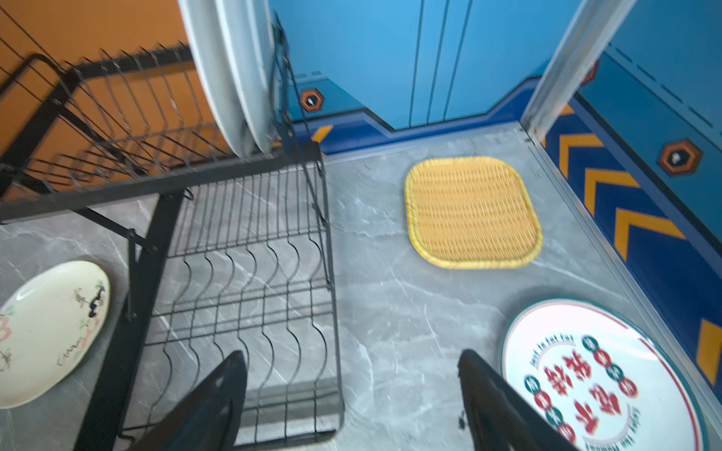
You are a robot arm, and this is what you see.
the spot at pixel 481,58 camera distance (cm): 44.0
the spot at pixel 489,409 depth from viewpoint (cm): 7.7
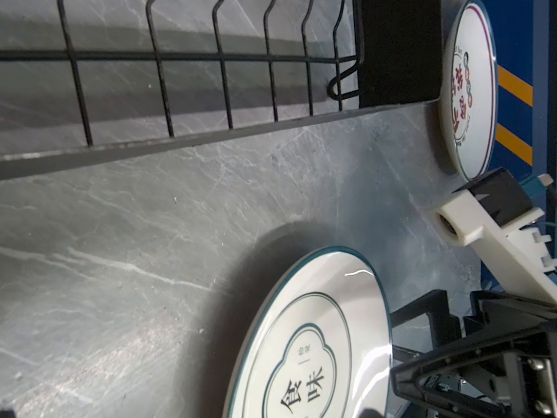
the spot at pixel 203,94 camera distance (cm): 18.3
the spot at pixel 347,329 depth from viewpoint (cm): 29.2
